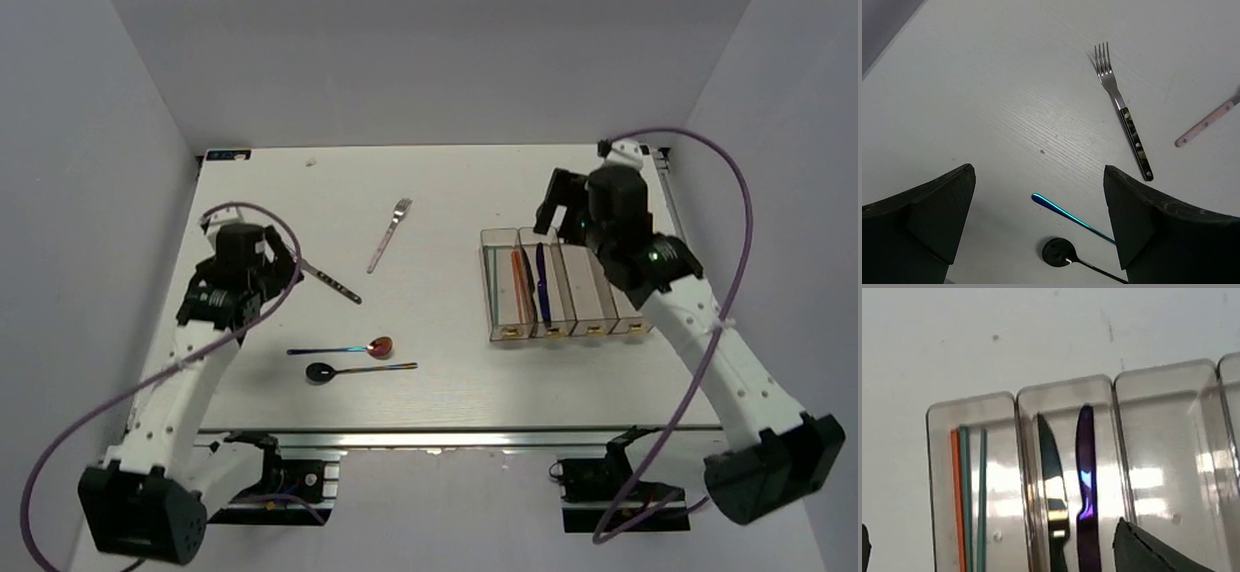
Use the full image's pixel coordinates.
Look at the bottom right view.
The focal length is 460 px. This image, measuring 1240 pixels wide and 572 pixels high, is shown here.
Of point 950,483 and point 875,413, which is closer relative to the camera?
point 950,483

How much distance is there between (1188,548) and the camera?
15.25 inches

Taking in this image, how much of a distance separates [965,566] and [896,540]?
7.5cm

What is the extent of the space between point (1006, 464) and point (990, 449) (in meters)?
0.022

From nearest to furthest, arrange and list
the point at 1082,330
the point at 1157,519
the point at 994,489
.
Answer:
the point at 1157,519
the point at 994,489
the point at 1082,330

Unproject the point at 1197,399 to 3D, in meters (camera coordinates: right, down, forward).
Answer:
(0.129, -0.026, 0.423)

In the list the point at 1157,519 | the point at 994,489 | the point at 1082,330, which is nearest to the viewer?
the point at 1157,519

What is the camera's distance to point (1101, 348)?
1.476 ft

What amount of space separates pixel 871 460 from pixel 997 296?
20.9cm

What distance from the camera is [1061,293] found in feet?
1.549

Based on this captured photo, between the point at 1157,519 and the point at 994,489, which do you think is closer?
the point at 1157,519

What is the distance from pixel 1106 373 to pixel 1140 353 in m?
0.036

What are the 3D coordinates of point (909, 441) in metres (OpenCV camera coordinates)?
(-0.141, 0.011, 0.448)

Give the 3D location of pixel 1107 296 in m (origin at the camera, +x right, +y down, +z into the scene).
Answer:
(0.053, -0.127, 0.464)

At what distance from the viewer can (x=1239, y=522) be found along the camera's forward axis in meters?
0.389

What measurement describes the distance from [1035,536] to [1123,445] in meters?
0.113

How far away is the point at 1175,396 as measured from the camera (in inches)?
16.77

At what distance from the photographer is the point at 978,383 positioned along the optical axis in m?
0.456

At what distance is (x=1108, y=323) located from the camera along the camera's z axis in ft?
1.496

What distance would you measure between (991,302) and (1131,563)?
0.397m

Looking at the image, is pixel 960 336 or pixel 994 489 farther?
pixel 960 336

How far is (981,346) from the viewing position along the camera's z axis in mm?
467

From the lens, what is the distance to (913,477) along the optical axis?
1.434ft
